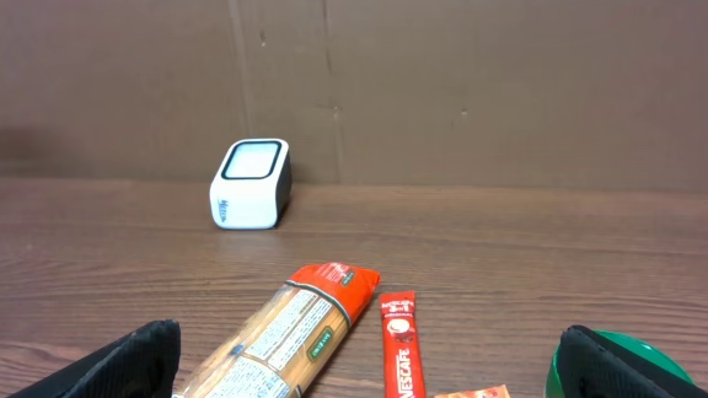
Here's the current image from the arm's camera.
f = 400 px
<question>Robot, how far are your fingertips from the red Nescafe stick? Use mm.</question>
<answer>223</answer>
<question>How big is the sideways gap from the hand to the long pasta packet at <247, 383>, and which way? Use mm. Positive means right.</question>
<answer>-81</answer>
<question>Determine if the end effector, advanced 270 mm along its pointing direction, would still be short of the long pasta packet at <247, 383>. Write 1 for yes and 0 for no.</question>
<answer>0</answer>
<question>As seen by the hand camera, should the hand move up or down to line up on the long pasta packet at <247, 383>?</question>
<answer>down</answer>
